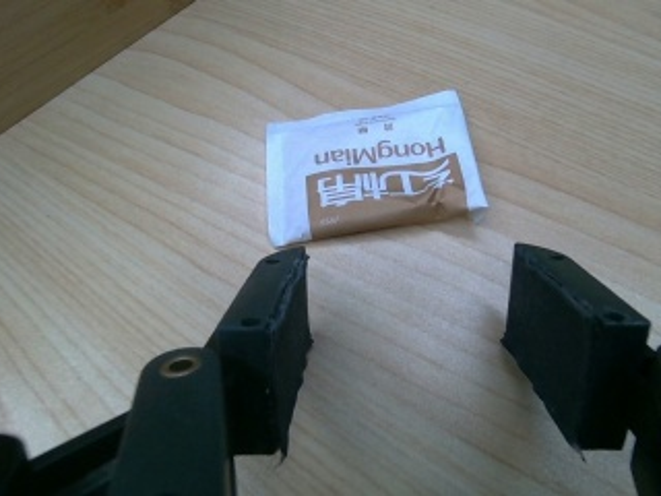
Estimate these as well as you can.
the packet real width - 59 millimeters
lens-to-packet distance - 128 millimeters
